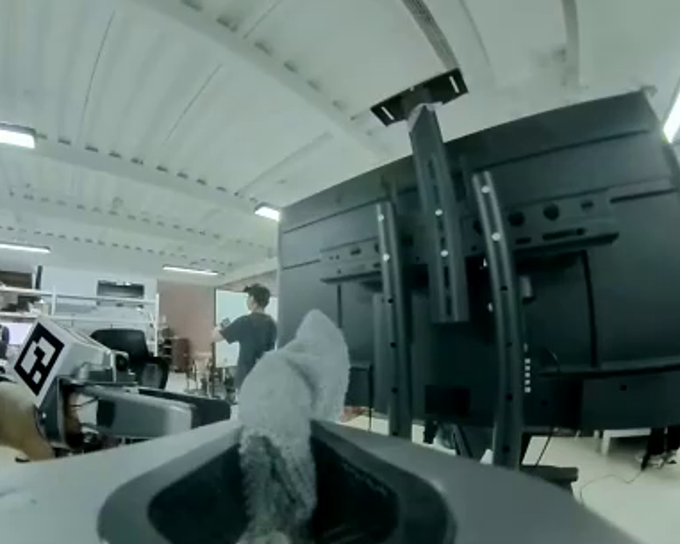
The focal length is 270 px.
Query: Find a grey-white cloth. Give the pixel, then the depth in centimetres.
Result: (290,420), 9 centimetres
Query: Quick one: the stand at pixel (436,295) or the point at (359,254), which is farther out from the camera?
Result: point at (359,254)
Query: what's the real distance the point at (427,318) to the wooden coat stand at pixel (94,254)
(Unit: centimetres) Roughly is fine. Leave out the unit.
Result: Not in frame.
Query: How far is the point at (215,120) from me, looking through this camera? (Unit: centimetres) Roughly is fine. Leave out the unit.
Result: 192
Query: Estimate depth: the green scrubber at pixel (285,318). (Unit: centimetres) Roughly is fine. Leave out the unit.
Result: Not visible.
